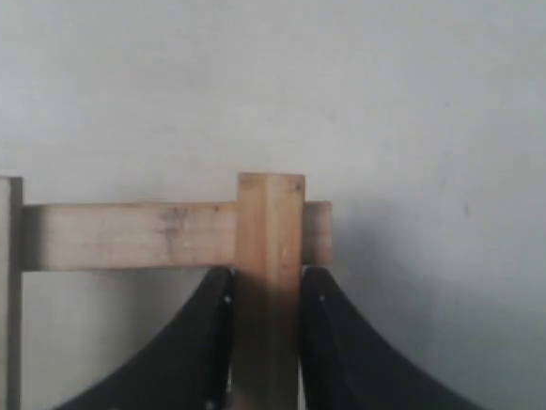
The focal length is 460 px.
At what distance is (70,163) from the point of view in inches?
6.45

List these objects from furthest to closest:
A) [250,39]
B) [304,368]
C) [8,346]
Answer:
[250,39]
[8,346]
[304,368]

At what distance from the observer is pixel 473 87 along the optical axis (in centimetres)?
16.4

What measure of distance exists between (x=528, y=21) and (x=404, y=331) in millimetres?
119

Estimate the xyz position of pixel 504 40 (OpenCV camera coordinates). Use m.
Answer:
(0.082, -0.058, 0.163)

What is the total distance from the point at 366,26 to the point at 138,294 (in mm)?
125

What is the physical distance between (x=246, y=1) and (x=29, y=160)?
0.095m

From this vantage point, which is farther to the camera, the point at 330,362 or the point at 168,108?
the point at 168,108

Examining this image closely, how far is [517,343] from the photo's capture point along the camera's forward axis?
0.171 metres

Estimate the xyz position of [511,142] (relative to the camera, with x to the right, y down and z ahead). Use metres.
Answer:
(0.085, -0.022, 0.166)

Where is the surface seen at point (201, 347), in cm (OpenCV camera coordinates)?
(-1.2, 2.3, 7.8)

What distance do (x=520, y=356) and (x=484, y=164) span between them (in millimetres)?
70

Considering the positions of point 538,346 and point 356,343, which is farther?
point 538,346

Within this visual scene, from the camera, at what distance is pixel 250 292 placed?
101 millimetres

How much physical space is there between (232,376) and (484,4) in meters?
0.155

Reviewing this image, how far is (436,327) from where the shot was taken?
170mm

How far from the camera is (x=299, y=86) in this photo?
0.164m

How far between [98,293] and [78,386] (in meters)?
0.034

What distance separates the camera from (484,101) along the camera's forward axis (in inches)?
6.48

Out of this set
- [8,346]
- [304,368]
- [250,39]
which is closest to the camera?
[304,368]

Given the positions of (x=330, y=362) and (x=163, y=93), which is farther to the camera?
(x=163, y=93)

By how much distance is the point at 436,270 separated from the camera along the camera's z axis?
0.169m

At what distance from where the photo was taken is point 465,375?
17.1 centimetres
